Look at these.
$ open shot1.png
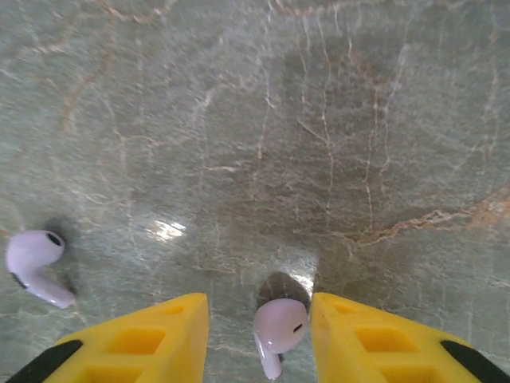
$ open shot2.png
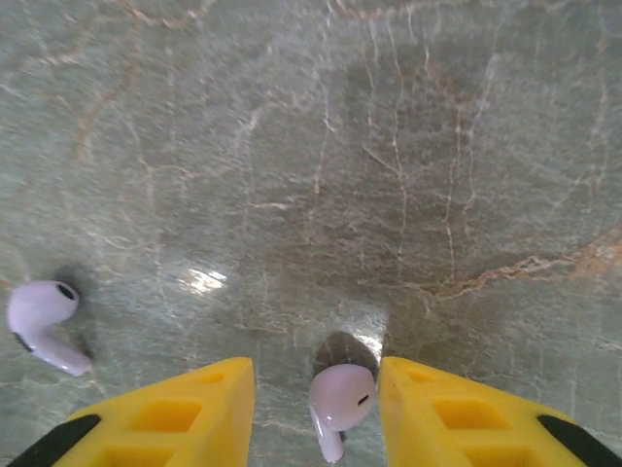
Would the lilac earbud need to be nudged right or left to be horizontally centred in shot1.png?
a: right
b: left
a
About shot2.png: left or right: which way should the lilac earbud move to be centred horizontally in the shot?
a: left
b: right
b
